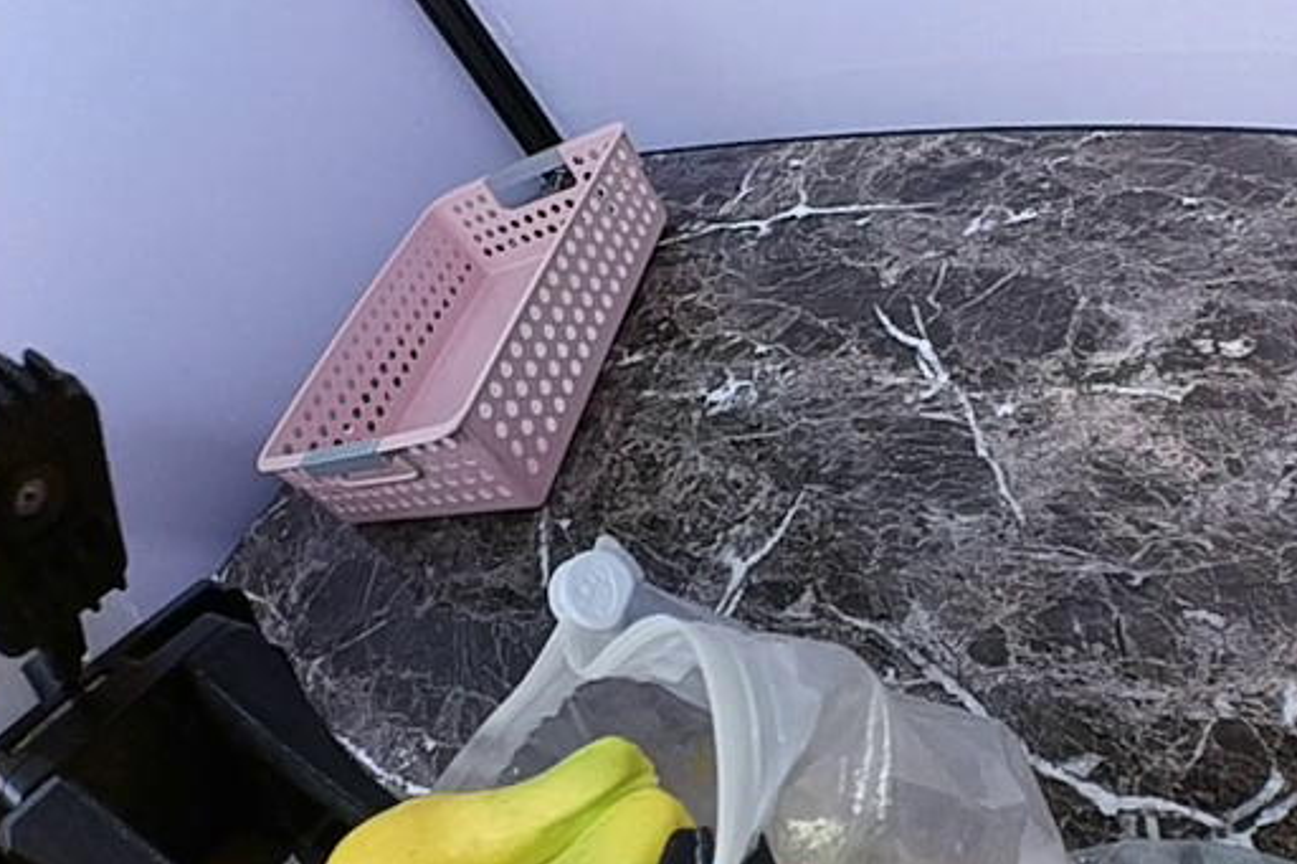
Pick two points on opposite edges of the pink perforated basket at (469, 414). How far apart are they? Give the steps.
Real span ≈ 31.1 cm
Opposite edges: (373, 520), (623, 132)
Span in the image = √((623 − 373)² + (520 − 132)²) = 462 px
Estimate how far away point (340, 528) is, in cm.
58.1
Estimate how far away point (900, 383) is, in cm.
41.5
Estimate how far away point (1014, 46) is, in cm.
49.8
